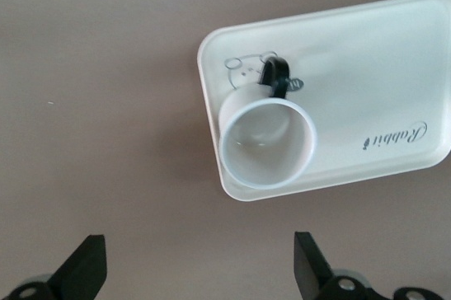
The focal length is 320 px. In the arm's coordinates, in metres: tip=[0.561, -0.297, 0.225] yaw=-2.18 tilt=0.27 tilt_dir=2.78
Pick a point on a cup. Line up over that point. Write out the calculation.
Cup: pixel (267, 145)
Where the gripper would land: (199, 106)
Gap right in the picture ≈ 0.082 m
Gap up in the picture ≈ -0.053 m
Picture right, in the arm's axes = (cos(yaw), sin(yaw)) = (cos(-2.18), sin(-2.18)) = (-0.572, -0.820)
Picture up, in the arm's axes = (-sin(yaw), cos(yaw)) = (0.820, -0.572)
Move = gap right × picture right + gap up × picture up = 0.082 × (-0.572, -0.820) + (-0.053) × (0.820, -0.572) = (-0.090, -0.037) m
New position = tip + move = (0.561, -0.297) + (-0.090, -0.037) = (0.471, -0.334) m
Length of the move = √((-0.090)² + (-0.037)²) = 0.097 m
Lined up before moving (within 0.02 m)? 0.097 ≥ 0.02, so no
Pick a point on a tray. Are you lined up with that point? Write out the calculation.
Tray: pixel (385, 67)
Where the gripper would land: (199, 106)
Gap right in the picture ≈ 0.224 m
Gap up in the picture ≈ 0.038 m
Picture right, in the arm's axes = (cos(yaw), sin(yaw)) = (cos(-2.18), sin(-2.18)) = (-0.572, -0.820)
Picture up, in the arm's axes = (-sin(yaw), cos(yaw)) = (0.820, -0.572)
Move = gap right × picture right + gap up × picture up = 0.224 × (-0.572, -0.820) + 0.038 × (0.820, -0.572) = (-0.097, -0.205) m
New position = tip + move = (0.561, -0.297) + (-0.097, -0.205) = (0.464, -0.502) m
Length of the move = √((-0.097)² + (-0.205)²) = 0.227 m
Lined up (within 0.02 m)? 0.227 ≥ 0.02, so no
